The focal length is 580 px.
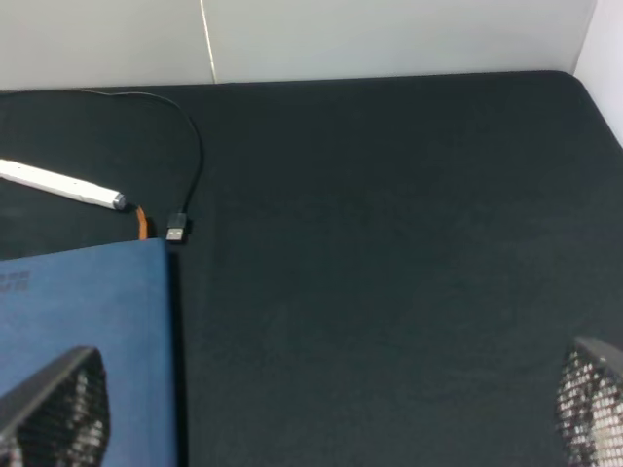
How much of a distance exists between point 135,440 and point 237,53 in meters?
0.416

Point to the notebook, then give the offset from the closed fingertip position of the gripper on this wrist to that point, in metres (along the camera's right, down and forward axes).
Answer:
(78,321), offset (-0.157, 0.025, 0.271)

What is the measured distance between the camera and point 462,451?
34.6 centimetres

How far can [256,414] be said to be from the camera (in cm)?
36.3

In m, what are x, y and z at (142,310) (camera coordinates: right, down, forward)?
(-0.112, 0.049, 0.396)

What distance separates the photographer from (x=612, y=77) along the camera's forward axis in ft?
1.849

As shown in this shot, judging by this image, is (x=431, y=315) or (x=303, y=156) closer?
(x=431, y=315)

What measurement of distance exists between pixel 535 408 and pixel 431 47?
39.4 cm

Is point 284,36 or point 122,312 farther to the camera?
point 284,36

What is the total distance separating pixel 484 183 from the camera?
50.3 centimetres

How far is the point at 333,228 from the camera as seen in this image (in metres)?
0.471

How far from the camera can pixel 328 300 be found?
0.422m

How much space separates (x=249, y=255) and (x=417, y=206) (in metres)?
0.145

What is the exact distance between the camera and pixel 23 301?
1.322 ft

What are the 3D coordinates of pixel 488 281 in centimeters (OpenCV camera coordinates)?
(13.1, 3.2, 43.0)

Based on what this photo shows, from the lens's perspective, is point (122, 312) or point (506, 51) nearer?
point (122, 312)

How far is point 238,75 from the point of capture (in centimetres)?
63.4

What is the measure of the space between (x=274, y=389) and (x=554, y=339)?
19.0 centimetres
